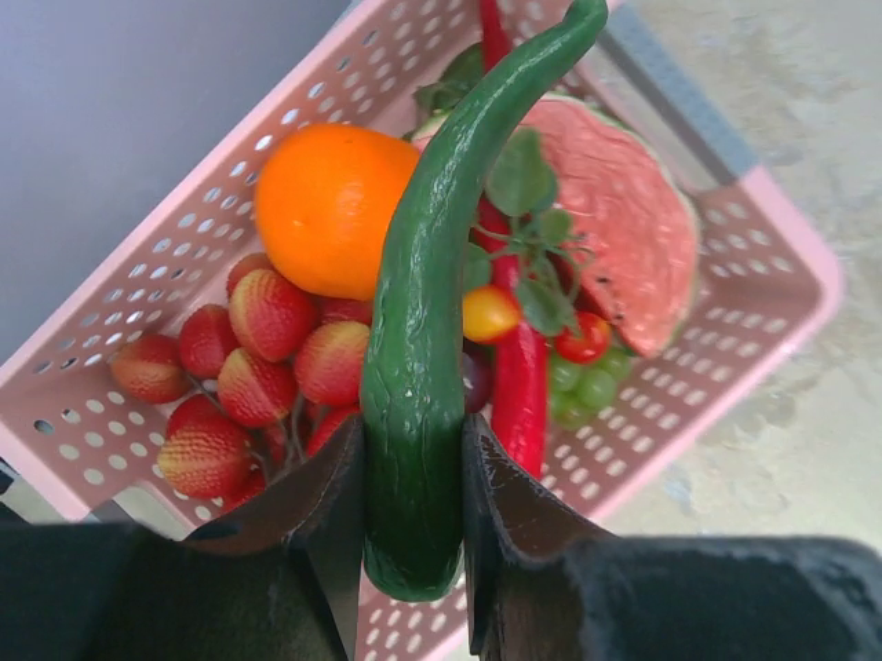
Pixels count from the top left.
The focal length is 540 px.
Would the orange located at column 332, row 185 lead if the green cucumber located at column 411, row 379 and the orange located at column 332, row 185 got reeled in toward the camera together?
No.
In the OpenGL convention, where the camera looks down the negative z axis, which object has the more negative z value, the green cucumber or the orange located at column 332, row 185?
The orange.
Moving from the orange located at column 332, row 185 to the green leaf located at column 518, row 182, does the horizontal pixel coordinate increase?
Yes.
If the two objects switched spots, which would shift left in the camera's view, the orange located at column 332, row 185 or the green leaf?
The green leaf.
